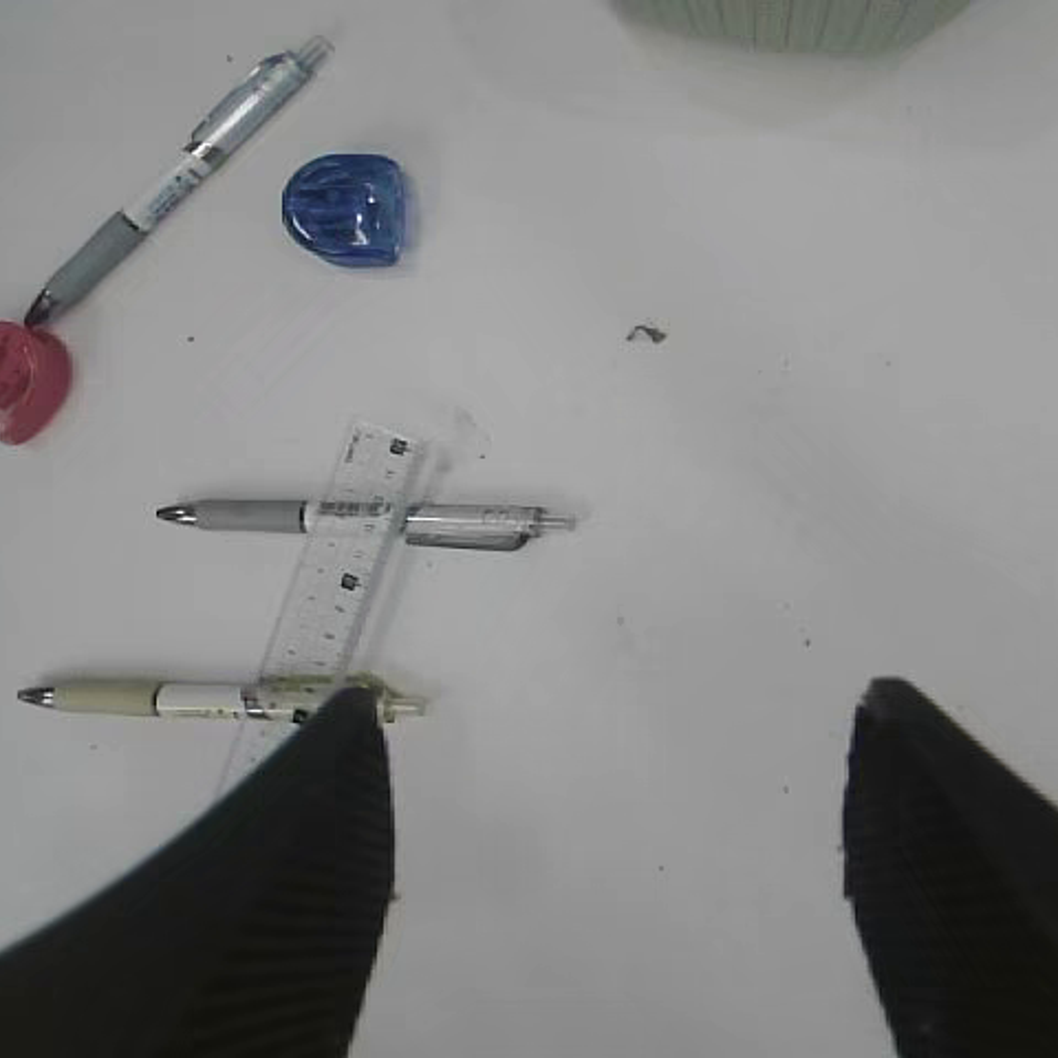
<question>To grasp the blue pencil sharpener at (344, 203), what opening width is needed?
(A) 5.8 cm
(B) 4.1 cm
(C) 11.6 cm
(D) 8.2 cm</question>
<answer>B</answer>
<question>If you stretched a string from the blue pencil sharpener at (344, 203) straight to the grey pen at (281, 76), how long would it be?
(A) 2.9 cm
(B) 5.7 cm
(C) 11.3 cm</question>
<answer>B</answer>
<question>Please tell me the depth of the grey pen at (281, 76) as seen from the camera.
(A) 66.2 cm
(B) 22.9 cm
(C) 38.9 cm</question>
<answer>C</answer>
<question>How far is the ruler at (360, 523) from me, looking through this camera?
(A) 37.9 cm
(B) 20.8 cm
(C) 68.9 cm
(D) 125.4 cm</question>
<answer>A</answer>
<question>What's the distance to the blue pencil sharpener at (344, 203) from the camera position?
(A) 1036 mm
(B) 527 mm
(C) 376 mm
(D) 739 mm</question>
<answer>C</answer>
